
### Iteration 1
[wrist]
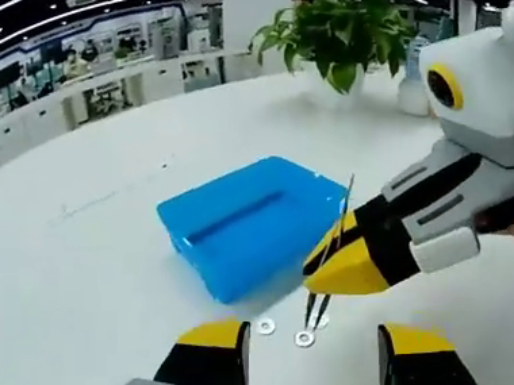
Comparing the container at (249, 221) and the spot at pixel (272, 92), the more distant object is the spot at pixel (272, 92).

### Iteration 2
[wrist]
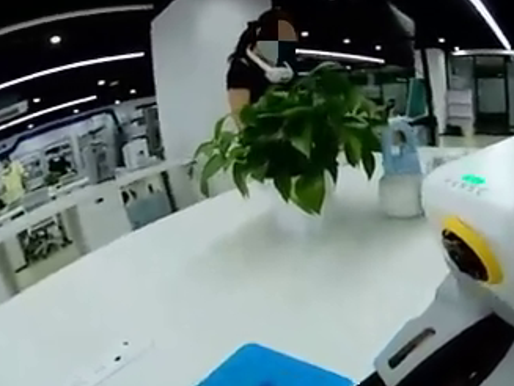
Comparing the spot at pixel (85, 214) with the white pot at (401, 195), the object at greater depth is the spot at pixel (85, 214).
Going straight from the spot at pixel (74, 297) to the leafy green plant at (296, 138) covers 56.7 cm.
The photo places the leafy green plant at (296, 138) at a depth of 55.1 cm.
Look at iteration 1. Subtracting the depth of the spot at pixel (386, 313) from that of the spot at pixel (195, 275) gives 6.8 cm.
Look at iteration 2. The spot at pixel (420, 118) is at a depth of 181.5 cm.
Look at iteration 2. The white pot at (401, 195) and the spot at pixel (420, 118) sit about 143.4 cm from each other.
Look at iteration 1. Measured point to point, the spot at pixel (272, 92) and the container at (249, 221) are 65.0 cm apart.
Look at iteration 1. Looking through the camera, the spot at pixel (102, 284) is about 27.6 cm away.
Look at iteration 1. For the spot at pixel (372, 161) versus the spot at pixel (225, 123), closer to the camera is the spot at pixel (372, 161).
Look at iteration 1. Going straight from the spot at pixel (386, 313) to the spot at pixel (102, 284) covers 29.2 cm.
